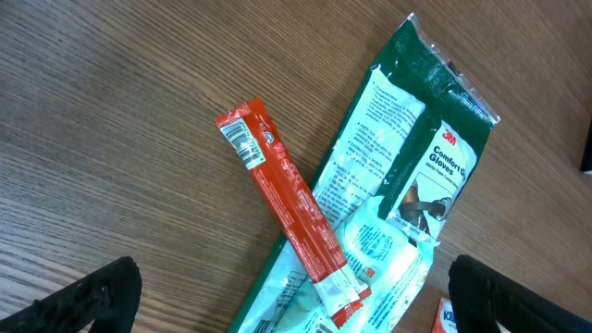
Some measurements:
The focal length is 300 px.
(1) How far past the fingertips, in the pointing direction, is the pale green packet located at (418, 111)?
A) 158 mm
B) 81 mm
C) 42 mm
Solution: A
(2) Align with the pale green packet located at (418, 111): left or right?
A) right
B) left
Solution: A
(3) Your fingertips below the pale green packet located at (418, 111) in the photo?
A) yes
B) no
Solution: A
